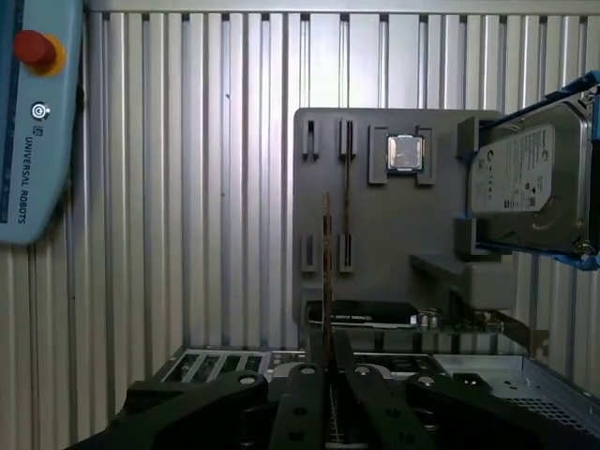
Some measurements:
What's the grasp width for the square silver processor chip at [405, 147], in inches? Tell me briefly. 1.3 in, roughly.
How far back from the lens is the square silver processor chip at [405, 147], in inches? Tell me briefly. Estimated at 13.8 in.
